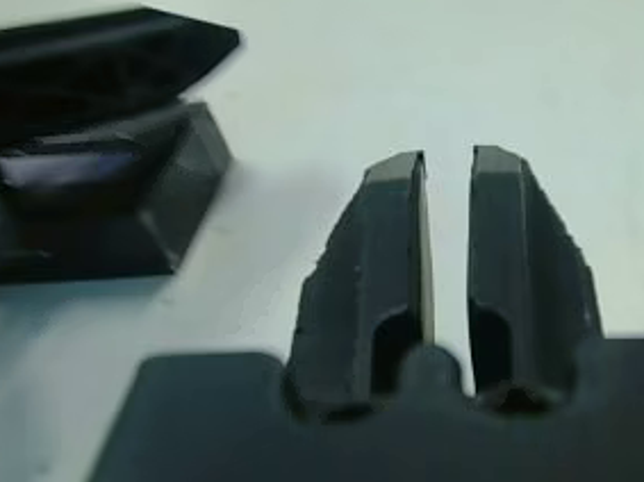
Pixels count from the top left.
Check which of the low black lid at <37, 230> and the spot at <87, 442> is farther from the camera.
low black lid at <37, 230>
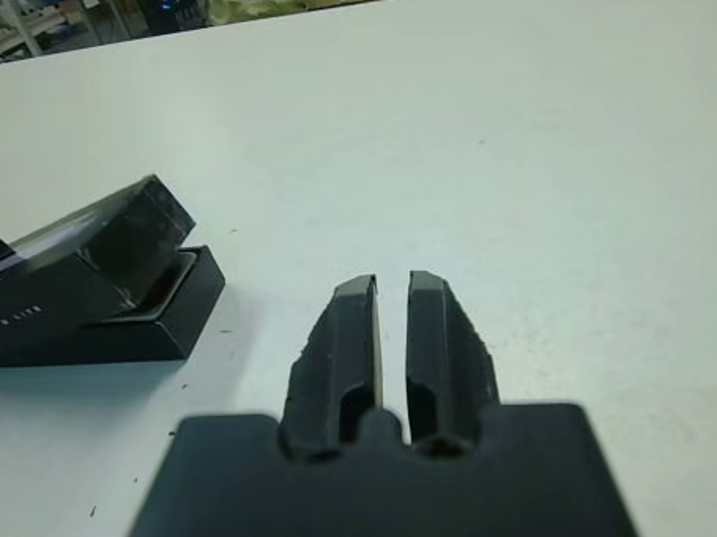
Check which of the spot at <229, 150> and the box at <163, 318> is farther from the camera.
spot at <229, 150>
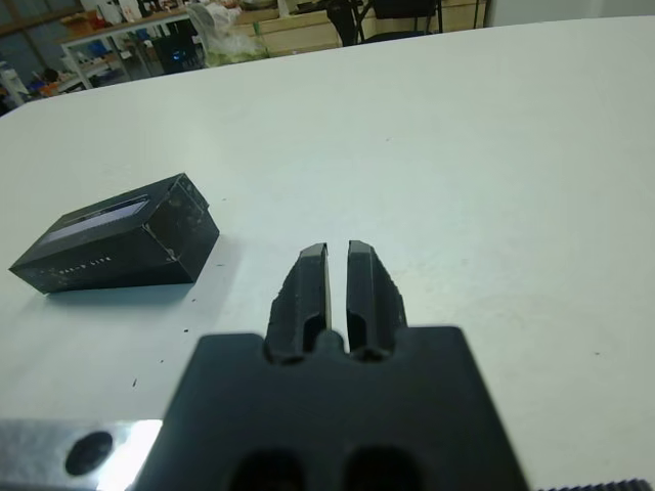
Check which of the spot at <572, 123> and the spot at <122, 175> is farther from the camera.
spot at <122, 175>
